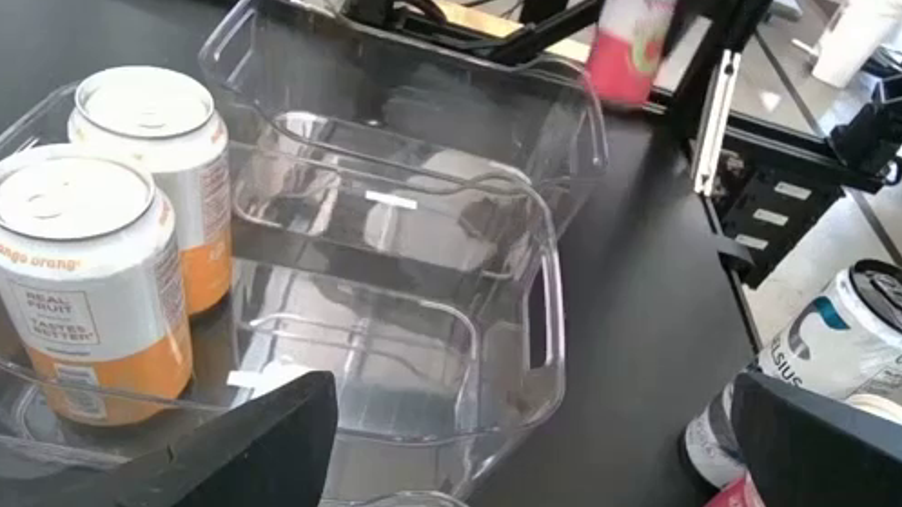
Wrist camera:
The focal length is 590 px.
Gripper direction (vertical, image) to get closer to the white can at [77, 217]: up.
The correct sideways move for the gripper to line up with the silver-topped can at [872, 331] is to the right.
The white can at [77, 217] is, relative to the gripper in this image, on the left.
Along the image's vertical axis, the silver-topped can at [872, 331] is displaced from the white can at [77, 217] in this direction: down.
